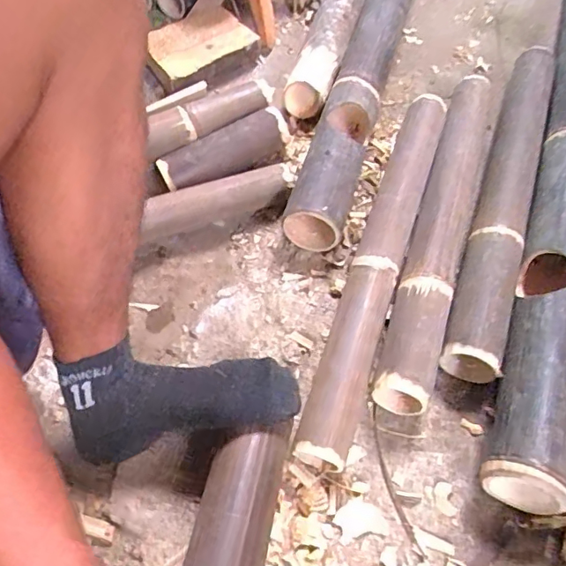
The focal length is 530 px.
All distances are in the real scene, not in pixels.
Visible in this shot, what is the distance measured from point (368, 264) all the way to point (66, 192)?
35.0 centimetres

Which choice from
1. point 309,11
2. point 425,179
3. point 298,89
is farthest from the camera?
point 309,11

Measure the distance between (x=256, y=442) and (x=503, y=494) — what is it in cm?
24.0

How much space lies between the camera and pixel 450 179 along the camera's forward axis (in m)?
0.69

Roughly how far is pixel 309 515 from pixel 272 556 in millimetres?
50

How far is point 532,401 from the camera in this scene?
1.625ft

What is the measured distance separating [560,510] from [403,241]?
325 mm

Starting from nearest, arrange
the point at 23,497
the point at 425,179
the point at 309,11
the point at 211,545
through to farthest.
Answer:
the point at 23,497 < the point at 211,545 < the point at 425,179 < the point at 309,11

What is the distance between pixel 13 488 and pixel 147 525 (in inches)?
10.53

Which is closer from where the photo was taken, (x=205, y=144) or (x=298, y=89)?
(x=205, y=144)

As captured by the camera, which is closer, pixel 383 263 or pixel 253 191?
pixel 383 263

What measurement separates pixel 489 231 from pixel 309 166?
236 mm

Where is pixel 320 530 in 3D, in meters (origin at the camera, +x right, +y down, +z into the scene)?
(0.036, 0.235, 0.502)

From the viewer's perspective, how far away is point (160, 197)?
689mm

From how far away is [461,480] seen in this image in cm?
52.9

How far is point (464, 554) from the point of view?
49.3cm

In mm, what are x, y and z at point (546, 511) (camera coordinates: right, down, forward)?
(244, 213, 492)

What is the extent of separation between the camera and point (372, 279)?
1.889 feet

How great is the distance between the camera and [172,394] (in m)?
0.48

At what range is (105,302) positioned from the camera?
432mm

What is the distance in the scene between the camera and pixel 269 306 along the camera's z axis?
634 mm

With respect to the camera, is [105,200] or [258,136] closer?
[105,200]

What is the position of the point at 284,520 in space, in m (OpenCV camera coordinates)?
(0.001, 0.226, 0.504)
